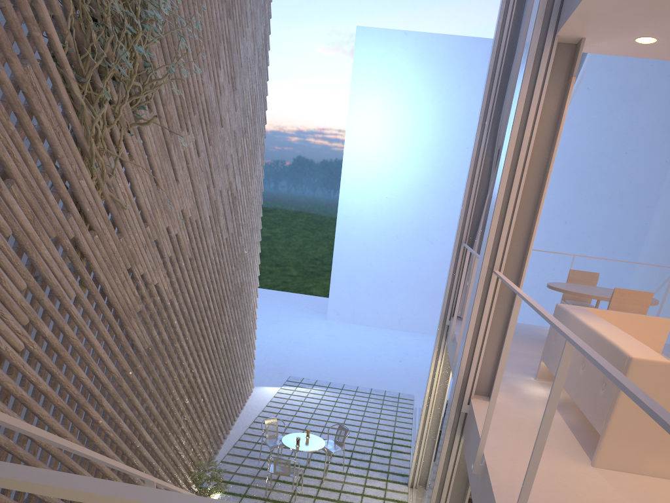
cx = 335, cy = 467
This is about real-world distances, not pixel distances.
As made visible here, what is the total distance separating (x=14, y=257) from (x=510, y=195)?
157cm

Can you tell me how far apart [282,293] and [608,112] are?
688 cm

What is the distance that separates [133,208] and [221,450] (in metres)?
2.56

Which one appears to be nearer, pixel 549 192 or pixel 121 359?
pixel 121 359

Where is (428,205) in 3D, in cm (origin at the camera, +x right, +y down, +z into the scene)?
(157, -441, 907)

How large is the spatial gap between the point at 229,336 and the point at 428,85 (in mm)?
6558

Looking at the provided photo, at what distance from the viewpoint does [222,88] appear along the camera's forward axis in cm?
340

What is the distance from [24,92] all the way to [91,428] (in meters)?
1.20

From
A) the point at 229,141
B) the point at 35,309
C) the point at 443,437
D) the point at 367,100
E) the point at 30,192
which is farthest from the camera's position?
the point at 367,100

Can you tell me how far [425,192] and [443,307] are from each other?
20.7 ft

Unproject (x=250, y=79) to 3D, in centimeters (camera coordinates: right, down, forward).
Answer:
(-66, -301, 417)

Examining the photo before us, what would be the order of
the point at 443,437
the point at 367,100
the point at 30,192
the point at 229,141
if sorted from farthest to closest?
1. the point at 367,100
2. the point at 229,141
3. the point at 443,437
4. the point at 30,192

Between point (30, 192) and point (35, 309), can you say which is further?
point (35, 309)

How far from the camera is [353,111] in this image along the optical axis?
8.66 m

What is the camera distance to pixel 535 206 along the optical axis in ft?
6.20

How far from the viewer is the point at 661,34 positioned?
1.52 meters

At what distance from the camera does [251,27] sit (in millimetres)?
4006

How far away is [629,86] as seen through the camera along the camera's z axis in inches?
315

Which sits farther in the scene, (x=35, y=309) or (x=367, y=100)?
(x=367, y=100)

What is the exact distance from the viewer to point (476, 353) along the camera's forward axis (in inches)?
81.3

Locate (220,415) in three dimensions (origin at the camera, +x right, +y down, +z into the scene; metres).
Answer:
(-0.98, -0.45, 4.61)

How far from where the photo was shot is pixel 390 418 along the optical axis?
5.81 m

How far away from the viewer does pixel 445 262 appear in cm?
941
